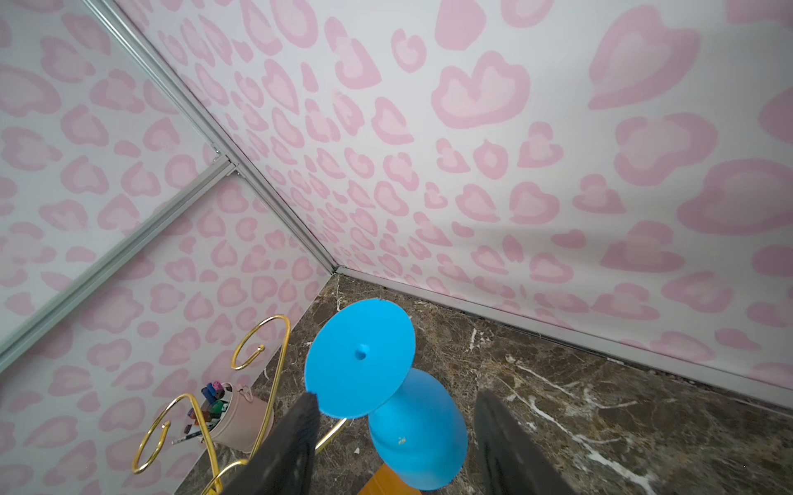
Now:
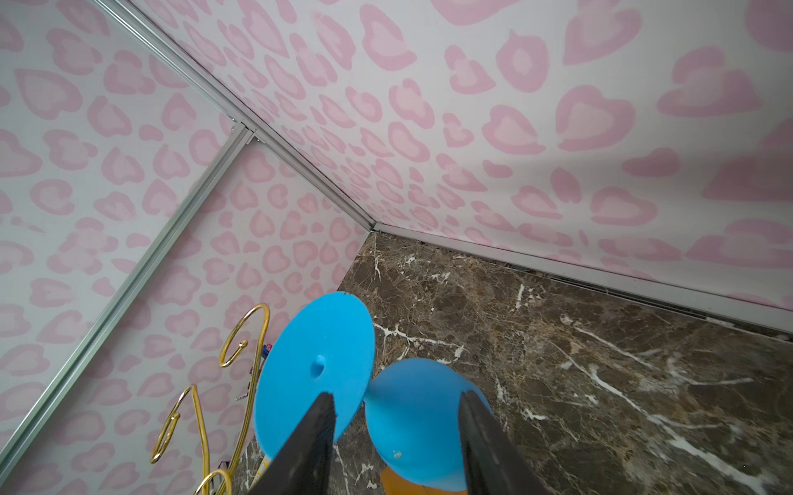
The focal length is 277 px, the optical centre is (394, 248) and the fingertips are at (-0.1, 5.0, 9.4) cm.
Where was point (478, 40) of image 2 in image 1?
[462, 139]
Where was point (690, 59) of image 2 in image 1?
[589, 179]
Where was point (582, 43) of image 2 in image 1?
[529, 156]
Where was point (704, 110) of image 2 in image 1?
[597, 209]
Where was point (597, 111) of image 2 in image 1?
[536, 199]
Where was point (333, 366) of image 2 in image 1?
[376, 353]
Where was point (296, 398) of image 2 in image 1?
[345, 375]
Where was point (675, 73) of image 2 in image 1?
[581, 185]
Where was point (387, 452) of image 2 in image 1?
[391, 439]
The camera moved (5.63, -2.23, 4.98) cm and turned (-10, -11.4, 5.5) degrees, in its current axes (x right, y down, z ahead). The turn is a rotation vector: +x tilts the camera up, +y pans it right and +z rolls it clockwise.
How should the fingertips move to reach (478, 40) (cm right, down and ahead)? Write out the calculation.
Match in image 1: (462, 139)
Lens distortion: small
With the camera's turn undone = (462, 139) rotated by (10, 11.4, -5.5) degrees = (519, 57)
Disparity in x = 519 - 478 = 41 px
Pixels from centre = 519 - 394 = 125 px
Depth = (focal length · move right - pixels from centre · move ahead) / disparity = (277 · 5.63 - 125 · 4.98) / 41 = (1559.51 - 622.5) / 41 = 937.01 / 41 = 22.9 cm
Right of the camera ≈ 7.0 cm
Down from the camera ≈ -16.2 cm
Offset = (right, down, depth) - fingertips = (7.0, -16.2, 22.9) - (-0.1, 5.0, 9.4) = (7.1, -21.2, 13.5) cm
Between the fingers? no
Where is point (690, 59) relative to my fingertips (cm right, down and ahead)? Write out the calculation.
Match in image 1: (589, 179)
Lens distortion: small, but non-square pixels can throw off triangulation
Depth ≈ 16.5 cm
Right of the camera ≈ 17.7 cm
Down from the camera ≈ -10.6 cm
Offset = (right, down, depth) - fingertips = (17.7, -10.6, 16.5) - (-0.1, 5.0, 9.4) = (17.8, -15.6, 7.1) cm
Between the fingers? no
